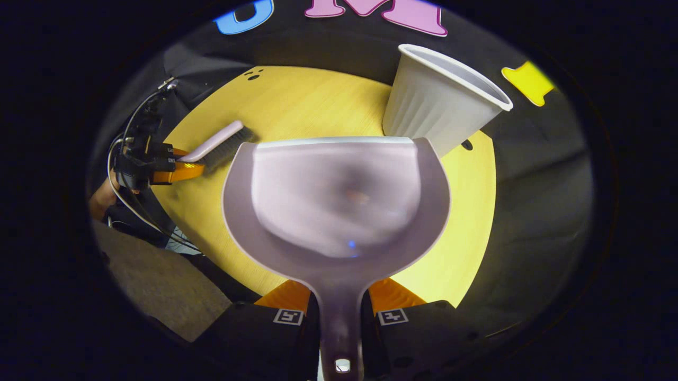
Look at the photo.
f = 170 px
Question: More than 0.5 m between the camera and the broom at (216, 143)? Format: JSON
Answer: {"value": false}

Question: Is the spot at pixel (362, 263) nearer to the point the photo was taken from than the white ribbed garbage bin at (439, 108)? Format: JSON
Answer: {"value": true}

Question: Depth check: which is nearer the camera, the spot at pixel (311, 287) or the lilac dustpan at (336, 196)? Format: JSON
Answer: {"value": "spot at pixel (311, 287)"}

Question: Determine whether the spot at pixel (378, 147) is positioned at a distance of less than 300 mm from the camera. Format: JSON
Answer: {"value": true}

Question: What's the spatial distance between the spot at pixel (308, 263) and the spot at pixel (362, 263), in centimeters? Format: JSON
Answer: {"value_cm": 4.8}

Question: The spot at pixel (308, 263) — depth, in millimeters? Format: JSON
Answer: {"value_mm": 137}

